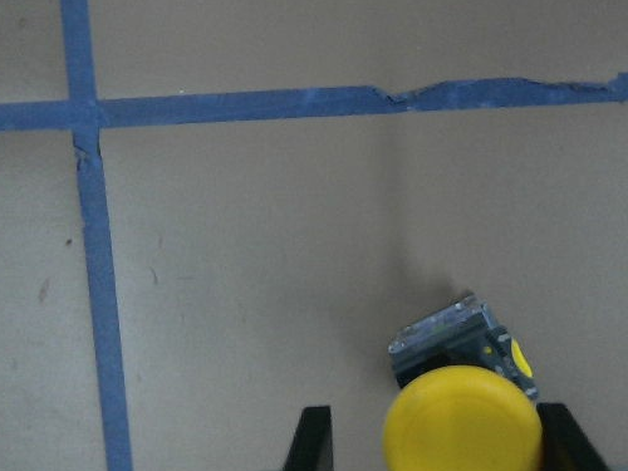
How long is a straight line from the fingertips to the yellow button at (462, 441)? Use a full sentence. The gap between the jaw tips and the yellow button at (462, 441) is about 1.4cm.
